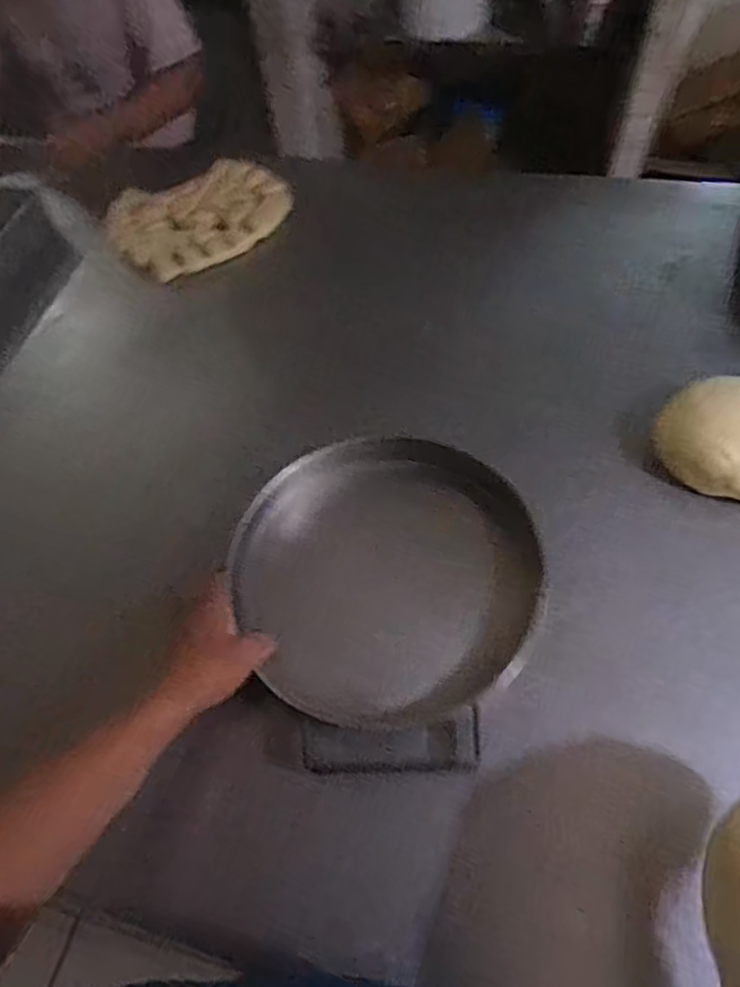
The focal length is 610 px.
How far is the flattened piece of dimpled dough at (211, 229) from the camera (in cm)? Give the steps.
Endpoints: (109, 246), (290, 186)
Actual size: about 31.9 cm
Apparent size = sqrt((290 - 109)^2 + (246 - 186)^2) = 191 px
Distance from the camera = focal length * actual size / apparent size = 610 * 31.9 / 191 = 101.9 cm
